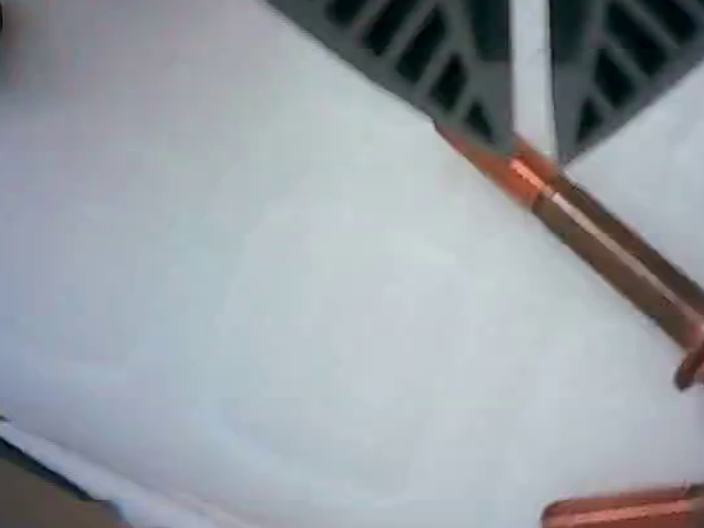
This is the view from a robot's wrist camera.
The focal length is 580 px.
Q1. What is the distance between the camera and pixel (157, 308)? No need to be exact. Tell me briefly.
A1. About 213 millimetres.

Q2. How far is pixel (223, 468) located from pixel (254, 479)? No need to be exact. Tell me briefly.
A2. approx 13 millimetres

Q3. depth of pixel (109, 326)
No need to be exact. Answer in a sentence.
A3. It's about 209 millimetres away.

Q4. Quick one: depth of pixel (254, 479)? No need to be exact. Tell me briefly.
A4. 219 millimetres.

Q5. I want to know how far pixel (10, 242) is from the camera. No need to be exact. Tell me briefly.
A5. Roughly 202 millimetres.

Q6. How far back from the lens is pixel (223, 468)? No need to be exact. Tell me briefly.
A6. Looks like 217 millimetres.

